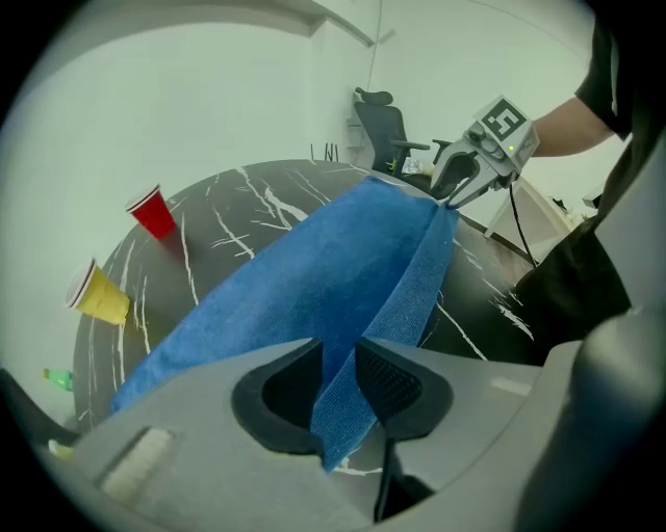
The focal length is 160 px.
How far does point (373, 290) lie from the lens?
15.5 cm

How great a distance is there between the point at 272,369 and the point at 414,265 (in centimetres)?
17.2

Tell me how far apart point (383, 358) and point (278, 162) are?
471 mm

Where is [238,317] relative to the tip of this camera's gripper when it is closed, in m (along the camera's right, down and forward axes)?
(-0.101, -0.001, 0.022)

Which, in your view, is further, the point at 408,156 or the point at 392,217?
the point at 408,156

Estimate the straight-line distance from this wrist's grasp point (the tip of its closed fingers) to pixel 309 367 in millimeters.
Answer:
35

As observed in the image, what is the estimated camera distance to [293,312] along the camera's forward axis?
138 millimetres

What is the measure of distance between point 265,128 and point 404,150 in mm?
789

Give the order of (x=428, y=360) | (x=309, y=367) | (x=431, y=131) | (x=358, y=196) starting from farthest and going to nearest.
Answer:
(x=431, y=131) > (x=358, y=196) > (x=309, y=367) > (x=428, y=360)

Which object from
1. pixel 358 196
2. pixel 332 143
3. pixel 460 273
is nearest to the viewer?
pixel 460 273

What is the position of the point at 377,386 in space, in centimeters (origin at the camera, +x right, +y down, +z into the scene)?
(2.5, 7.7, 8.1)

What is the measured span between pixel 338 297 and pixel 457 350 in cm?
13.1

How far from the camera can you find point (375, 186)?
29.0 cm

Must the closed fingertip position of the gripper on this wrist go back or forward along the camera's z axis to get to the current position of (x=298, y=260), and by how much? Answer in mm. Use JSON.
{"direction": "forward", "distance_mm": 65}

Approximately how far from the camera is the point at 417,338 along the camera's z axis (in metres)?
0.133

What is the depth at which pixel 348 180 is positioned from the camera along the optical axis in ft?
1.000

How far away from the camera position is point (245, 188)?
0.281 metres

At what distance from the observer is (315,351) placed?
0.316 ft

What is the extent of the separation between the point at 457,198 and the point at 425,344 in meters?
0.228

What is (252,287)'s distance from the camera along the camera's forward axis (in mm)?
152

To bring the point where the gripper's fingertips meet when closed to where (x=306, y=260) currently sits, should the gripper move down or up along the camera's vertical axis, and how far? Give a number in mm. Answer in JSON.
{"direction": "up", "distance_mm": 56}

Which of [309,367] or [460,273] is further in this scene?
[460,273]

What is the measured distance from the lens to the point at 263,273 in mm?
162

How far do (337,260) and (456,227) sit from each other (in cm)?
22.0

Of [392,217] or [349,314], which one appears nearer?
[349,314]

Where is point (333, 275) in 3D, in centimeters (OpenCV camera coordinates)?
(-0.3, 1.4, 16.4)

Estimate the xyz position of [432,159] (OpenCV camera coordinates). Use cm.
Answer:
(88.7, -95.2, 116.2)
